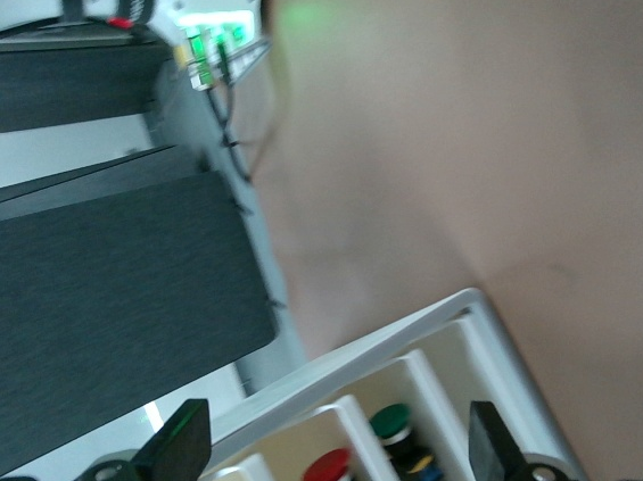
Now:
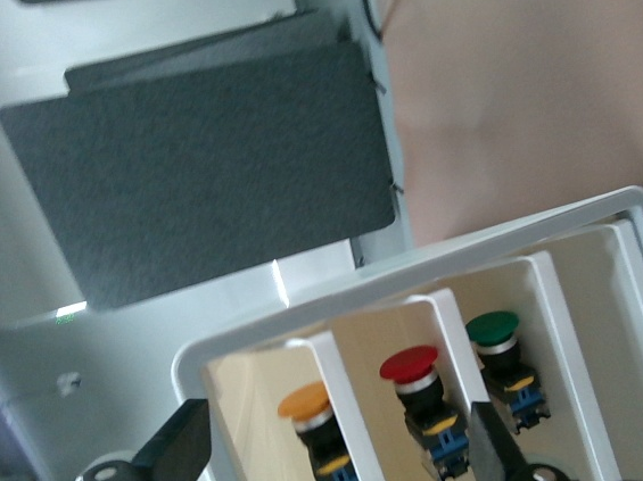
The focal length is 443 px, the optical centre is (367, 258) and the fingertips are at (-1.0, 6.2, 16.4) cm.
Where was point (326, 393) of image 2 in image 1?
out of view
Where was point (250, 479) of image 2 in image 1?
out of view
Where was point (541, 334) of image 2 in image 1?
[428, 417]
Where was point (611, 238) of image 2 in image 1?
[461, 329]
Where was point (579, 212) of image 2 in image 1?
[435, 314]
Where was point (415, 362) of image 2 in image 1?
[331, 466]
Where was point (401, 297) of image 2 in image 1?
[311, 410]
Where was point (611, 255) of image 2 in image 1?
[464, 342]
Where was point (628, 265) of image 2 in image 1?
[478, 347]
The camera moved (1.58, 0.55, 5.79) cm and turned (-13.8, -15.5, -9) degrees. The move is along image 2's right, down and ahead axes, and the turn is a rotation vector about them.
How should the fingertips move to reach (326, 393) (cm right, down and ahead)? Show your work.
In image 1: out of view, so can't triangulate
Depth by eye ≈ 26.0 cm
Right of the camera = (x - centre x) × depth / focal length = (326 - 367) × 26.0 / 443 = -2.4 cm
Down from the camera = (y - centre y) × depth / focal length = (393 - 258) × 26.0 / 443 = 7.9 cm
From the fingertips = (right, down, depth) - fingertips = (-2.4, 7.9, 26.0) - (-1.0, 6.2, 16.4) = (-1.4, 1.7, 9.6) cm
If I closed now, would that point be between the fingertips? no
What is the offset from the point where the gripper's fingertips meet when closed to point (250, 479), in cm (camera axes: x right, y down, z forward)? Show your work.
In image 1: out of view, so can't triangulate
Depth by eye ≈ 22.2 cm
Right of the camera = (x - centre x) × depth / focal length = (250 - 367) × 22.2 / 443 = -5.9 cm
Down from the camera = (y - centre y) × depth / focal length = (479 - 258) × 22.2 / 443 = 11.1 cm
From the fingertips = (right, down, depth) - fingertips = (-5.9, 11.1, 22.2) - (-1.0, 6.2, 16.4) = (-4.9, 4.9, 5.8) cm
If I closed now, would that point be between the fingertips? no
